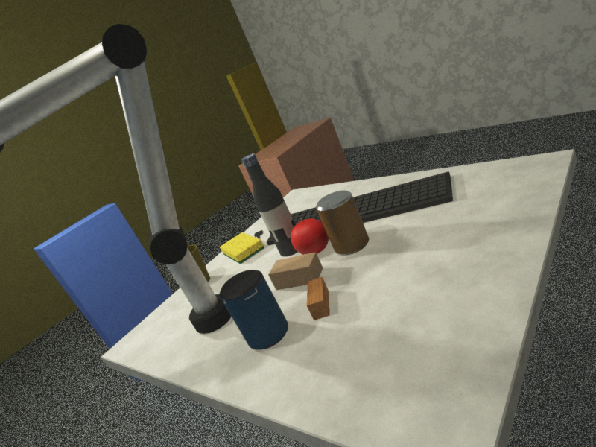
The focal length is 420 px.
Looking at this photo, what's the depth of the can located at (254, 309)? It's about 63.0 cm away.
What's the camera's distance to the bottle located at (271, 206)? I'd say 87.3 cm.
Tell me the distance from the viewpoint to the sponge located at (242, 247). Roughly 100.4 cm.
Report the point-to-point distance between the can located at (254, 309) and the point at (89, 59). Around 43.6 cm, point to point.
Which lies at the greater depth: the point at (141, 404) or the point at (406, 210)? It would be the point at (141, 404).
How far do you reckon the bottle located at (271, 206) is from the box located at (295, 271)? Approximately 16.7 cm.
